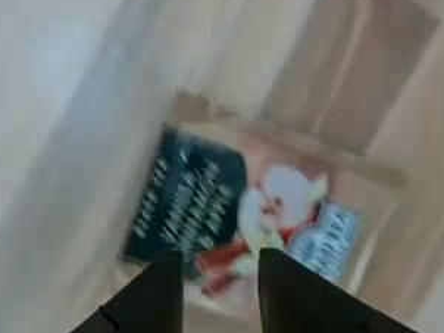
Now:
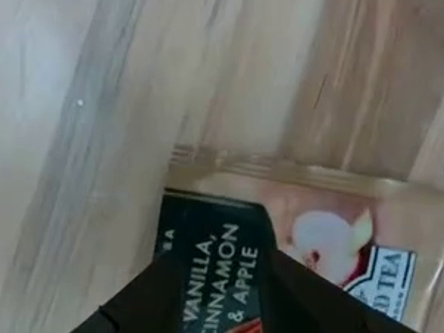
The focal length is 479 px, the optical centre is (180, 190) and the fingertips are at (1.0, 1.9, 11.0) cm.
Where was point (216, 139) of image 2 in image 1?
[212, 91]
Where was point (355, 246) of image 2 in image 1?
[310, 200]
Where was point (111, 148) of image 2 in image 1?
[127, 86]
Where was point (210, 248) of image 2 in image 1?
[194, 180]
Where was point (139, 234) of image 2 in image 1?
[138, 162]
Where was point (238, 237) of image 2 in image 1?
[217, 177]
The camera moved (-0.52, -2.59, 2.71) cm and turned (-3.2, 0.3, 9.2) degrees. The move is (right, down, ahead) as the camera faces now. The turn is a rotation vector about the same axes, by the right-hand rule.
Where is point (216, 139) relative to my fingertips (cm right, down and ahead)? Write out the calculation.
In image 1: (212, 91)
Lens distortion: small
Corrected for the turn = (212, 91) rotated by (3.2, -0.3, -9.2) degrees = (191, 59)
Shift in y = 59 - 139 = -80 px
Pixels from centre = 59 - 190 = -131 px
Depth = (focal length * move down - pixels from centre * move ahead) / shift = (479 * (-2.59) - (-131) * 2.71) / (-80) = (-1240.61 - (-355.01)) / (-80) = -885.6 / (-80) = 11.1 cm
Right of the camera = (x - centre x) * depth / focal length = (216 - 180) * 11.1 / 479 = 0.8 cm
Down from the camera = (y - centre y) * depth / focal length = (139 - 190) * 11.1 / 479 = -1.2 cm
From the fingertips = (right, down, depth) - fingertips = (0.8, -1.2, 11.1) - (1.0, 1.9, 11.0) = (-0.2, -3.1, 0.1) cm
Between the fingers? no
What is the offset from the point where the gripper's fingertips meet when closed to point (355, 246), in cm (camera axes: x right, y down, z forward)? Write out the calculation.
In image 1: (310, 200)
Lens distortion: small
Corrected for the turn = (310, 200) rotated by (3.2, -0.3, -9.2) degrees = (305, 153)
Shift in y = 153 - 246 = -93 px
Pixels from centre = 153 - 190 = -37 px
Depth = (focal length * move down - pixels from centre * move ahead) / shift = (479 * (-2.59) - (-37) * 2.71) / (-93) = (-1240.61 - (-100.27)) / (-93) = -1140.34 / (-93) = 12.3 cm
Right of the camera = (x - centre x) * depth / focal length = (355 - 180) * 12.3 / 479 = 4.5 cm
Down from the camera = (y - centre y) * depth / focal length = (246 - 190) * 12.3 / 479 = 1.4 cm
From the fingertips = (right, down, depth) - fingertips = (4.5, 1.4, 12.3) - (1.0, 1.9, 11.0) = (3.5, -0.5, 1.3) cm
Between the fingers? maybe
